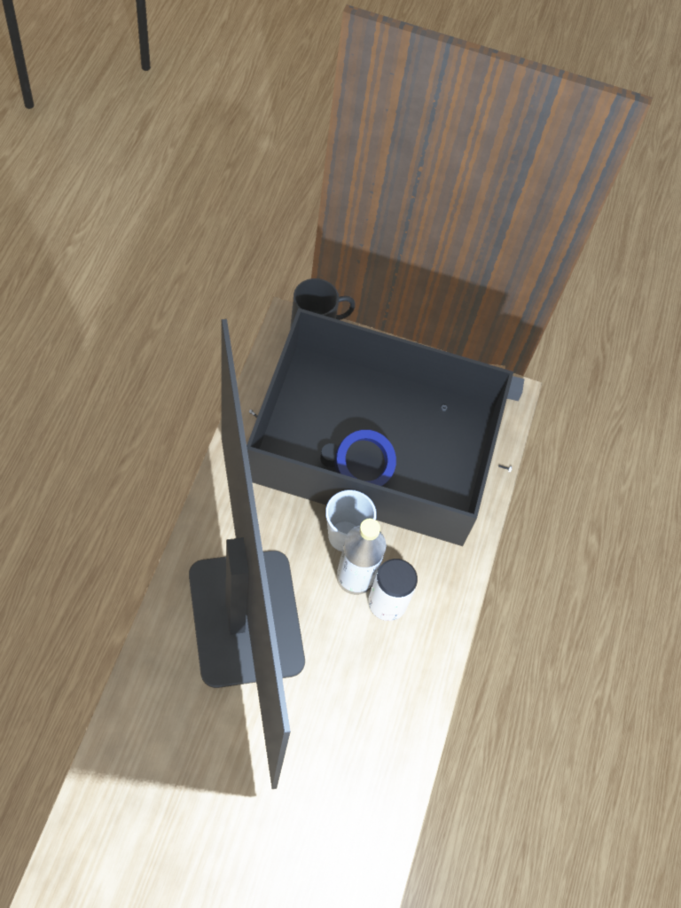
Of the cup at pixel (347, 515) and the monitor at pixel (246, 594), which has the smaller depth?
The monitor.
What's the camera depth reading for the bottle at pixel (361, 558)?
Around 171 cm.
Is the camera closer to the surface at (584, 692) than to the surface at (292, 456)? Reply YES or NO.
NO.
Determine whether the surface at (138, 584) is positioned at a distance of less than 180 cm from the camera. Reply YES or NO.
NO.
